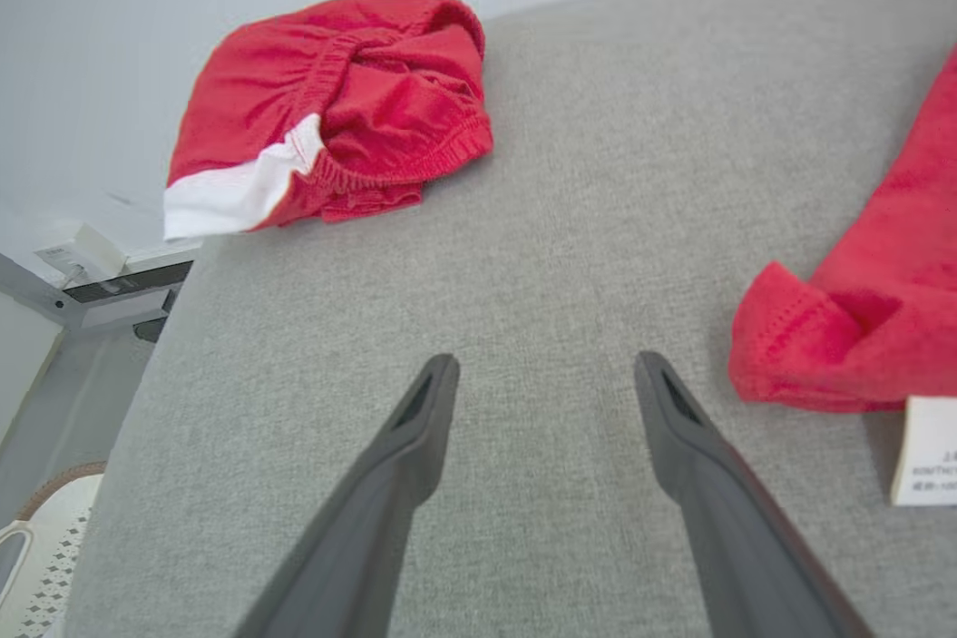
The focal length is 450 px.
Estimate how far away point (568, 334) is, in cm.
16.3
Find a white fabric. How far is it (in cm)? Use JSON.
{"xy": [223, 199], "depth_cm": 20.5}
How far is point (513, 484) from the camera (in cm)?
14.5
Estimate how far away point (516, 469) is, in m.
0.15
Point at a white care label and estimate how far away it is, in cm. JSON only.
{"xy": [953, 436], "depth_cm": 11.4}
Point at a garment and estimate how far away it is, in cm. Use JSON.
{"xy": [336, 114], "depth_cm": 20.3}
